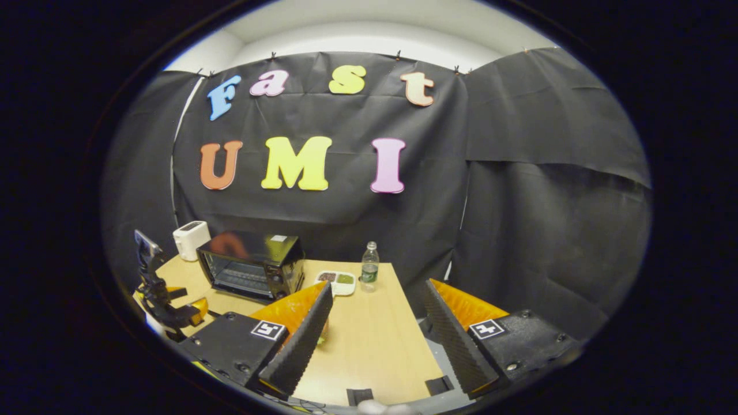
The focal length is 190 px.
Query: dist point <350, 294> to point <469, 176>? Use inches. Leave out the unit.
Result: 35.2
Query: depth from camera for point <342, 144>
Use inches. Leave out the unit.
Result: 33.7
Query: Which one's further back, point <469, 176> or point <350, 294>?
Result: point <469, 176>
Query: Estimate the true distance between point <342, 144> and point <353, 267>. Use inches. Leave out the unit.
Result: 26.3
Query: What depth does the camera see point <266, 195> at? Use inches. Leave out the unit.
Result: 33.4
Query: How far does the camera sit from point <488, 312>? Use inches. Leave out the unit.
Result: 3.2
